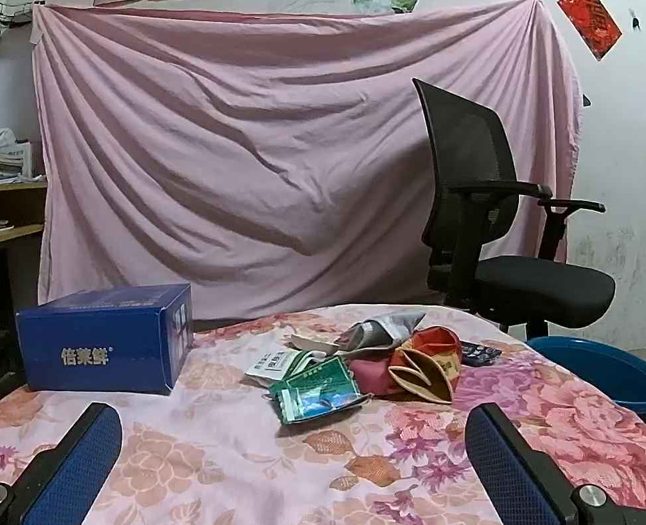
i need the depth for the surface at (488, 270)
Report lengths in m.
0.94 metres
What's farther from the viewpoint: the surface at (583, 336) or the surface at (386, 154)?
the surface at (583, 336)
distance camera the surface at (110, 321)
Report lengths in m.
0.31 metres
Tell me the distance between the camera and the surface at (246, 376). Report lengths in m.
0.37 metres
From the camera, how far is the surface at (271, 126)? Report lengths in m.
1.24 metres
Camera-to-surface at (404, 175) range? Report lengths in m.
1.32 metres
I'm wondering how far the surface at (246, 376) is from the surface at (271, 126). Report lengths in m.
1.03 metres
